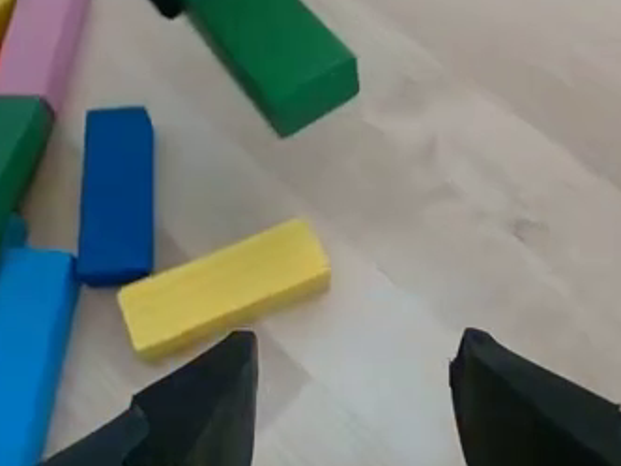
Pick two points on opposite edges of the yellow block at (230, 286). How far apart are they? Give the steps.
True size ≈ 7.2 cm
Edge pixels: (128, 327), (323, 249)
Apparent size = √((323 - 128)² + (327 - 249)²) = 210 px
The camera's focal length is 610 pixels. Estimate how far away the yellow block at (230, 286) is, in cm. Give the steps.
Distance = focal length · true size / apparent size = 610 · 7.2 / 210 = 20.9 cm
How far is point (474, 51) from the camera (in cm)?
27.1
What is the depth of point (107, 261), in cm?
21.6
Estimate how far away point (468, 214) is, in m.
0.24
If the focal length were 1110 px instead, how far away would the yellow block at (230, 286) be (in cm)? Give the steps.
Distance = focal length · true size / apparent size = 1110 · 7.2 / 210 = 38.1 cm
